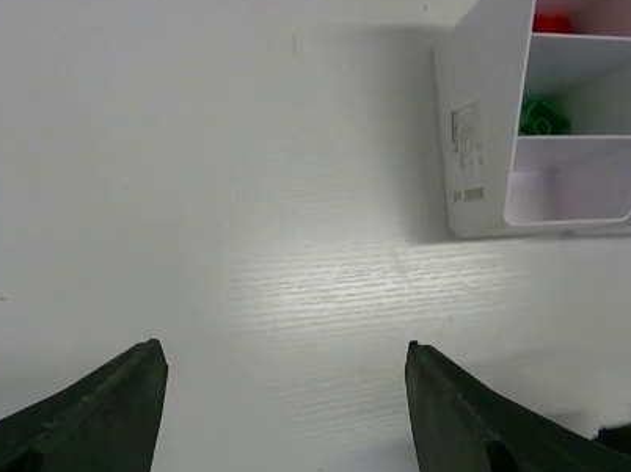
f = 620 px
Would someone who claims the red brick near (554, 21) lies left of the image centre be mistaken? Yes
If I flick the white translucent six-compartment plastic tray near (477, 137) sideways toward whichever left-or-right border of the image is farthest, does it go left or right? Left
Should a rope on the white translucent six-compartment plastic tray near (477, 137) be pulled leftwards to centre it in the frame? Yes
